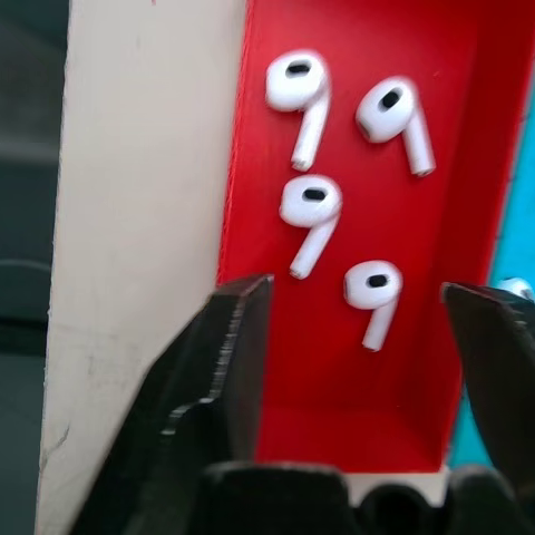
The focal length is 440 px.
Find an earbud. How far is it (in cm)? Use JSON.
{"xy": [390, 110], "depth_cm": 12.7}
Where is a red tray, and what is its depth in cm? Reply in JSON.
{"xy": [348, 407], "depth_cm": 15.7}
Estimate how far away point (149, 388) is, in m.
0.064
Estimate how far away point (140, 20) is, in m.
0.124
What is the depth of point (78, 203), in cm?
13.0
